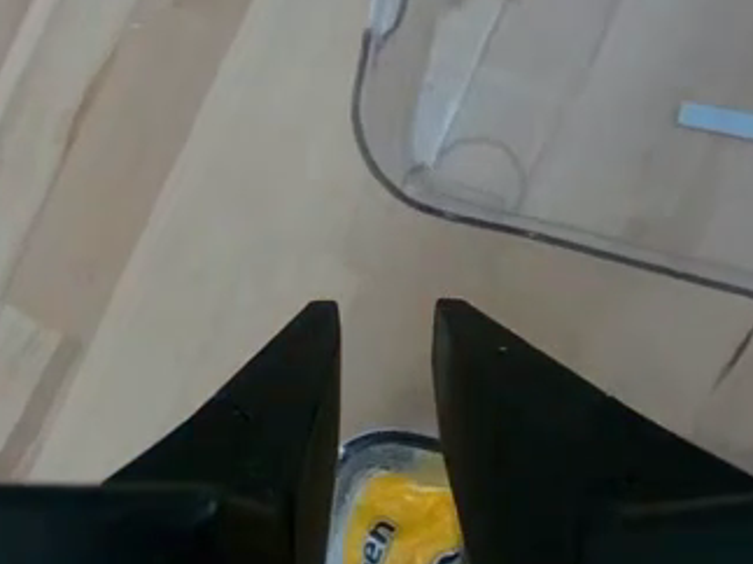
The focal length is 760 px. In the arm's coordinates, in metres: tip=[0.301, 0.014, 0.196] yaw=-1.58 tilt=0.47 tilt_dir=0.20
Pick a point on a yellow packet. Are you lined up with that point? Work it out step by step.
Yellow packet: pixel (392, 520)
Spot straight below the gripper: (391, 298)
Error right in the image ≈ 0.001 m
Error up in the image ≈ -0.058 m
Image right, in the arm's axes = (cos(yaw), sin(yaw)) = (cos(-1.58), sin(-1.58)) = (-0.009, -1.000)
Image up, in the arm's axes = (-sin(yaw), cos(yaw)) = (1.000, -0.009)
Move = error right × image right + error up × image up = 0.001 × (-0.009, -1.000) + (-0.058) × (1.000, -0.009) = (-0.058, 0.000) m
Target = tip + move = (0.301, 0.014) + (-0.058, 0.000) = (0.243, 0.014) m
Length of the move = √((-0.058)² + 0.000²) = 0.058 m
Lined up (within 0.02 m)? 0.058 ≥ 0.02, so no
